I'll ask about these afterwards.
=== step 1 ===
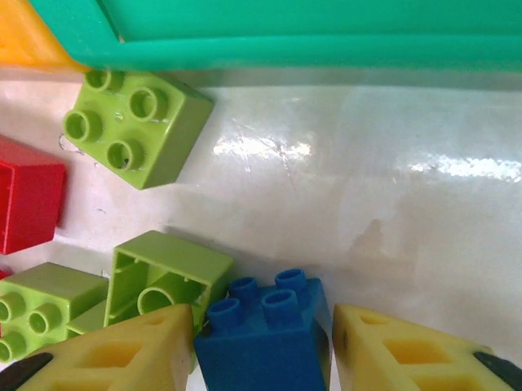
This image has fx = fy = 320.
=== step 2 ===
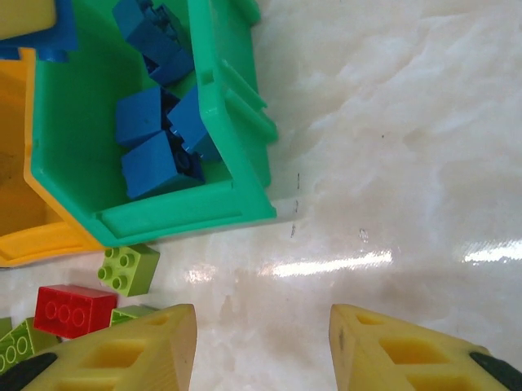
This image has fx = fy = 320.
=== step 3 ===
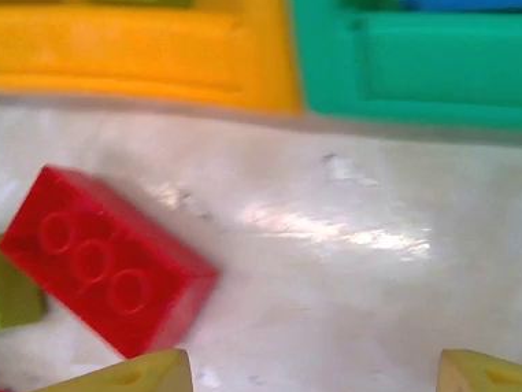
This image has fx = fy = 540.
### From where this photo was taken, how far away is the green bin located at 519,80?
0.107 m

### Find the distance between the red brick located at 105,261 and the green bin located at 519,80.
0.125 m

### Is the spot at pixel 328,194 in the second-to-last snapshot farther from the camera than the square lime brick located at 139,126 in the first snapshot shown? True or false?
true

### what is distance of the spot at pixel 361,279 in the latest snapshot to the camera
0.160 m

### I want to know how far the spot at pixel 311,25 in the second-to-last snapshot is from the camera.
0.206 m

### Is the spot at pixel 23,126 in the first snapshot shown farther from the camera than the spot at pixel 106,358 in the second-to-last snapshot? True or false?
true

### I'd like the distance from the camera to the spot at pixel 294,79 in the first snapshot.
0.096 m

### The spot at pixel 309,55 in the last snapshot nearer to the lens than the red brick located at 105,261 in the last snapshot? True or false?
true

